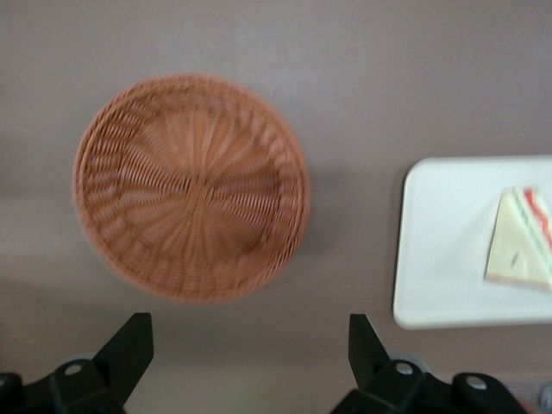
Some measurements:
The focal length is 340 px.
What's the camera's distance to the point at (224, 189)? Answer: ~46 cm
Estimate depth: the point at (223, 285). Answer: ~46 cm
How far is the point at (181, 235) from where the picture was taken? Answer: ~47 cm
camera to the point at (103, 272) distance pls Answer: ~50 cm
So how far is the point at (181, 235) from the point at (277, 28)? Answer: ~30 cm
the depth at the point at (155, 180)? Answer: ~45 cm
I'm trying to figure out if the point at (277, 28) or the point at (511, 347) is closer to the camera. Which? Answer: the point at (277, 28)
